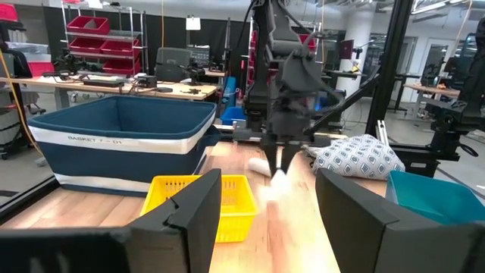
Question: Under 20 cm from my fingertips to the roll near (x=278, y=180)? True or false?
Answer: false

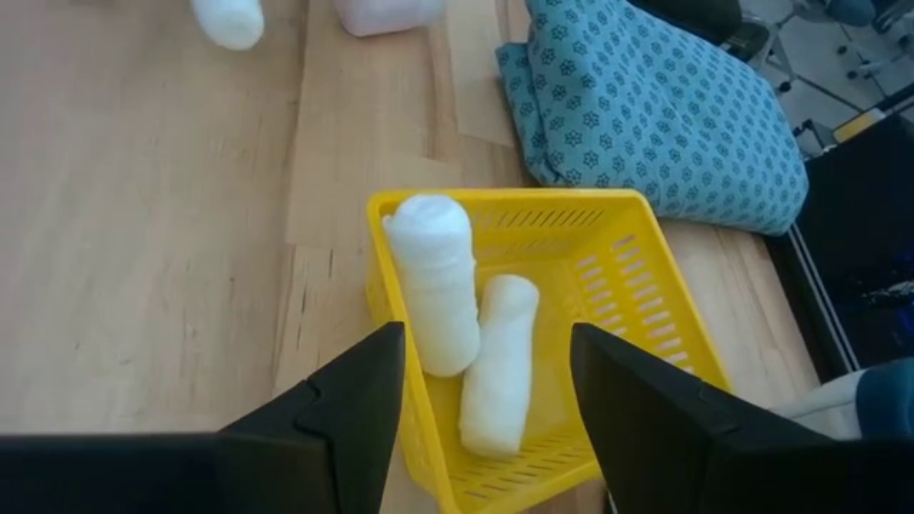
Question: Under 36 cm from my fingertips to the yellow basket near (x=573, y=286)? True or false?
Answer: true

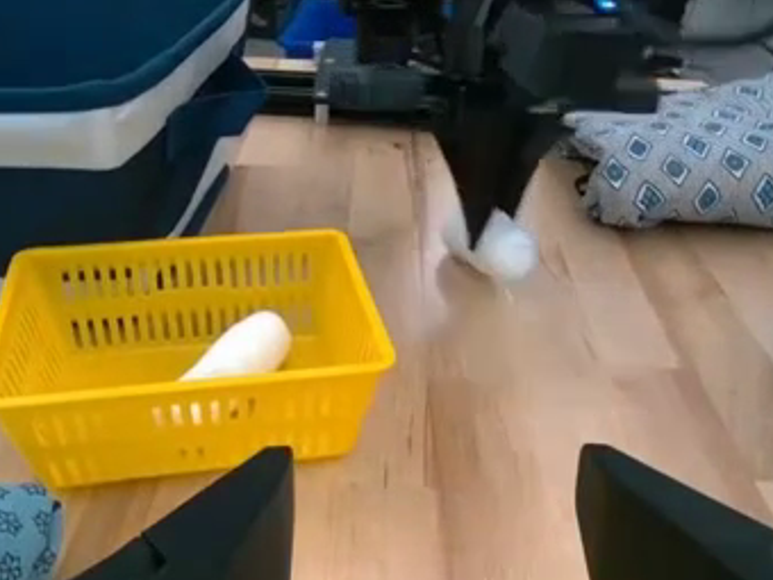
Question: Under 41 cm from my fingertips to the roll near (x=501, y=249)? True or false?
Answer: true

